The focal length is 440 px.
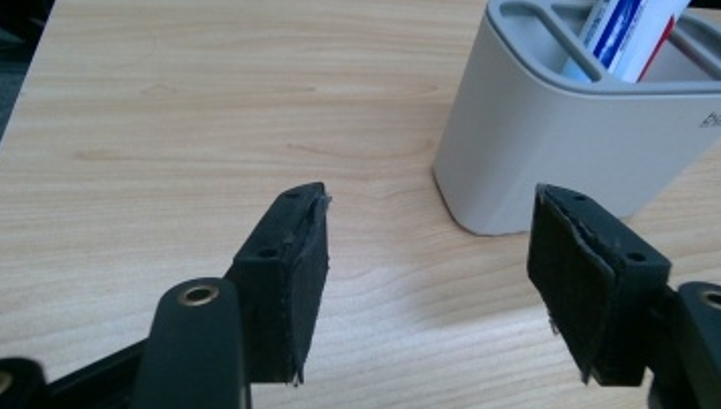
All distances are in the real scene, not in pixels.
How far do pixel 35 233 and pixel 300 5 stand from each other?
276mm

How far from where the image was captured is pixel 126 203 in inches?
9.44

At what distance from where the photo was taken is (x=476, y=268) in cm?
24.8

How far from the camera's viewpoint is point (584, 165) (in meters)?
0.21

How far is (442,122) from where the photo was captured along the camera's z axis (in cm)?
32.1

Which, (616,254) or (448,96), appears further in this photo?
(448,96)

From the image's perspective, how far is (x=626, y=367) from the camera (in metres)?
0.07

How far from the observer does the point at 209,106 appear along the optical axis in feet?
0.96

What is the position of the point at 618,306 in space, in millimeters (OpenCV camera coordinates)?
(42, 17, 69)

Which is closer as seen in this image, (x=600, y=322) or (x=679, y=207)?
(x=600, y=322)

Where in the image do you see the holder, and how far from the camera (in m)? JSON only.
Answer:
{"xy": [584, 140], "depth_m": 0.197}

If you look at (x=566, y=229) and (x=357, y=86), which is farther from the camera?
(x=357, y=86)

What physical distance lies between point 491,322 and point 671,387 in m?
0.17

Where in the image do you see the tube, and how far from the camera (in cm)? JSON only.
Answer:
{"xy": [638, 5], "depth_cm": 20.4}

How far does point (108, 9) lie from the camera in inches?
13.45

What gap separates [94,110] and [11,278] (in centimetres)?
11.5

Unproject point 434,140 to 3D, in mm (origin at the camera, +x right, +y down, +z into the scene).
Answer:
(53, -45, 308)

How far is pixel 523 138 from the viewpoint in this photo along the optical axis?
0.20m

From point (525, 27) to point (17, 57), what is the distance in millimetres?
1429
